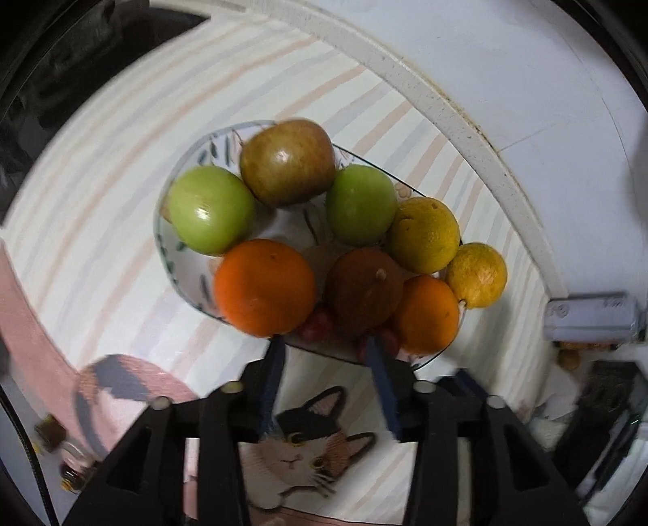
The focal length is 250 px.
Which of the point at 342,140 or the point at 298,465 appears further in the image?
the point at 342,140

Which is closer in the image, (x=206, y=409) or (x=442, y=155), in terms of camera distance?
(x=206, y=409)

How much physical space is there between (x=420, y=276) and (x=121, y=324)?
0.805ft

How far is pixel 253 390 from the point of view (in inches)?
2.99

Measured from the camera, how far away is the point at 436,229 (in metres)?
0.164

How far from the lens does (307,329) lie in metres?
0.158

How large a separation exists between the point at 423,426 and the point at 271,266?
0.105 metres

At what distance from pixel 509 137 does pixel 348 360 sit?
324 millimetres

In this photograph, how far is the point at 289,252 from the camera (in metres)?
0.145

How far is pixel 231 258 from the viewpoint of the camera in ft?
0.429

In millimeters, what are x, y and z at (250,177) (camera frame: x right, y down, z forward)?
(-47, -61, 141)

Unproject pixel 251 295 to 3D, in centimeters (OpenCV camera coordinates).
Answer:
(-3.9, 1.1, 12.6)

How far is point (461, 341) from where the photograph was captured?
0.823 ft

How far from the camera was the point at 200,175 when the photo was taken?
124mm

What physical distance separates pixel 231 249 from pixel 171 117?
16.8 centimetres

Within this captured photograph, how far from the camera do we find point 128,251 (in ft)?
0.507

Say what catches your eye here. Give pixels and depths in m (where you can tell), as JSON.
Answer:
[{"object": "striped bench", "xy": [101, 251]}, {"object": "patterned plate", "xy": [184, 259], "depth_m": 0.153}, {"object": "brown fruit", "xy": [365, 293], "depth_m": 0.150}]

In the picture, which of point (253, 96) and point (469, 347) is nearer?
point (253, 96)
